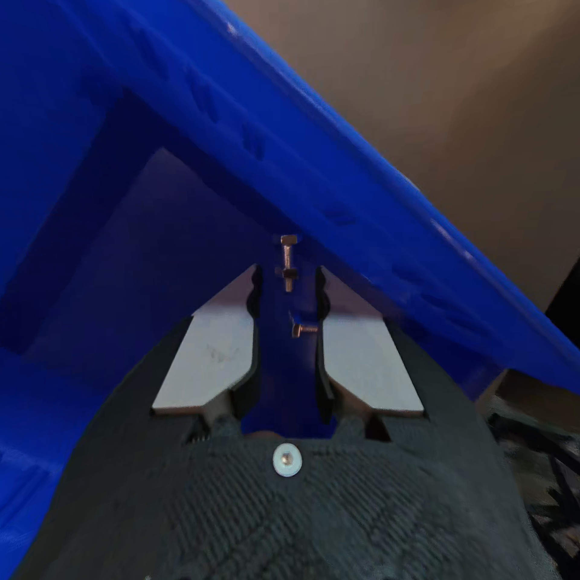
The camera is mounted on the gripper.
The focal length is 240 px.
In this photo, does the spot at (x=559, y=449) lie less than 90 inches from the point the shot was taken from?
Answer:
yep
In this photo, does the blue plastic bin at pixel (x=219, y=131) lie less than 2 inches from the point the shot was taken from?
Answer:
nope
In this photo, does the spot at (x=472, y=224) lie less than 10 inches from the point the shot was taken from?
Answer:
yep
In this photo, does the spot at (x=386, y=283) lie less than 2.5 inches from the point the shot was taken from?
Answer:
nope
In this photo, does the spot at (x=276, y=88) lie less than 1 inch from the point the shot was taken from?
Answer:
nope
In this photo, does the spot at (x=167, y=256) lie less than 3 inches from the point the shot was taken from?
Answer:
nope
